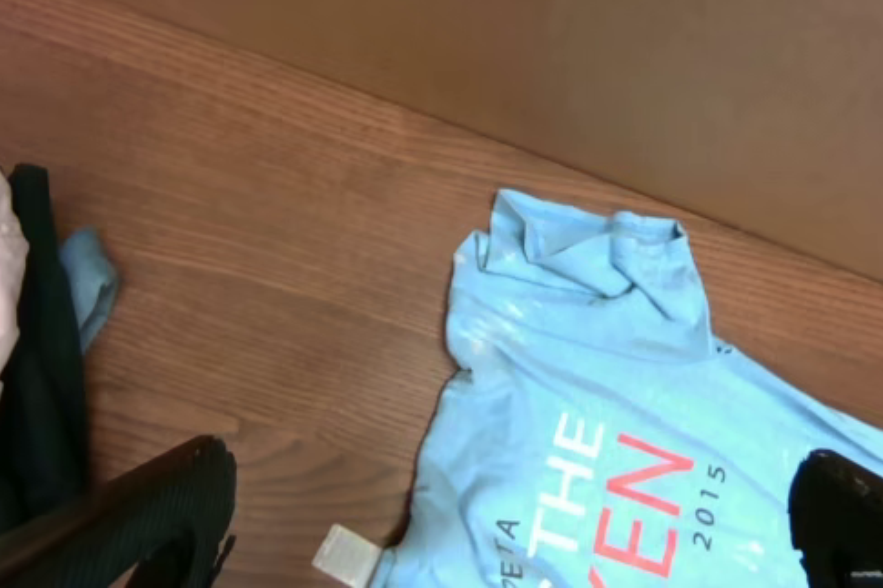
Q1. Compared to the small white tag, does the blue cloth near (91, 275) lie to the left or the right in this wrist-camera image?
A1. left

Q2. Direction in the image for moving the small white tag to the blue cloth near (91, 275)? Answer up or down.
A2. up

